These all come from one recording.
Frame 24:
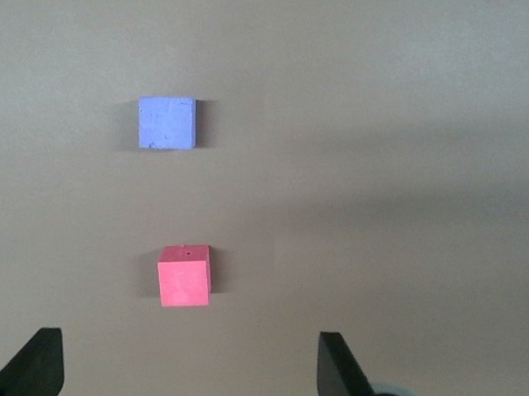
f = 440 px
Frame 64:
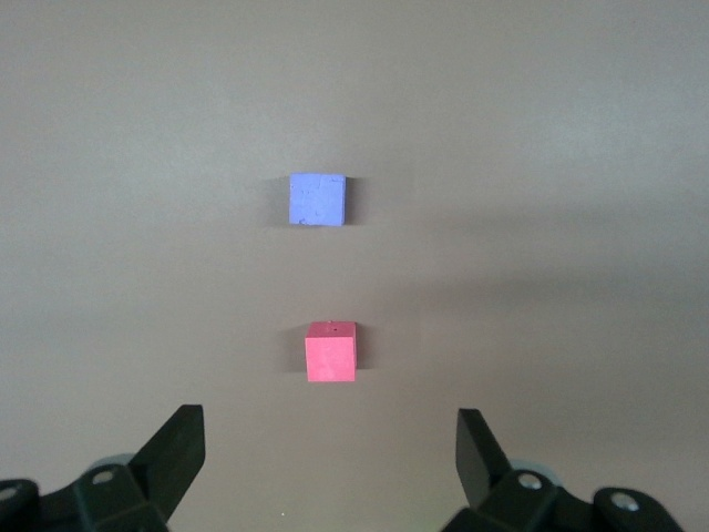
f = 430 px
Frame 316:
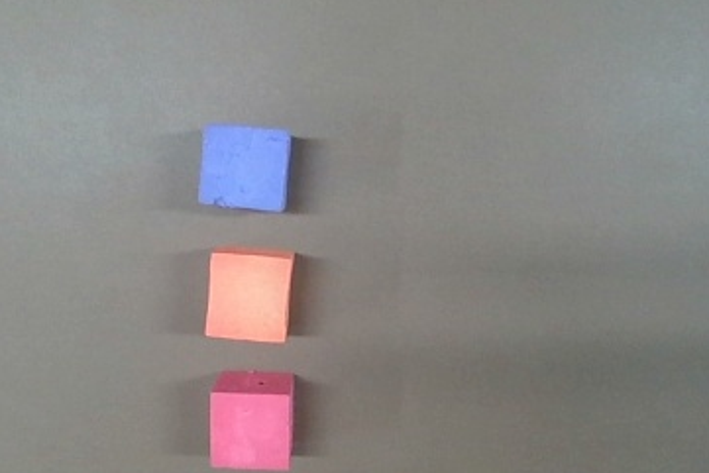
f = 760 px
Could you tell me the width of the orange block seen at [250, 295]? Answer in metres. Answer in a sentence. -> Width-wise, the orange block seen at [250, 295] comes in at 0.060 metres.
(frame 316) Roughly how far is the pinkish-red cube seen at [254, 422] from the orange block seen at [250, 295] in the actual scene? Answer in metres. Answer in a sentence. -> The distance from the pinkish-red cube seen at [254, 422] to the orange block seen at [250, 295] is 0.096 metres.
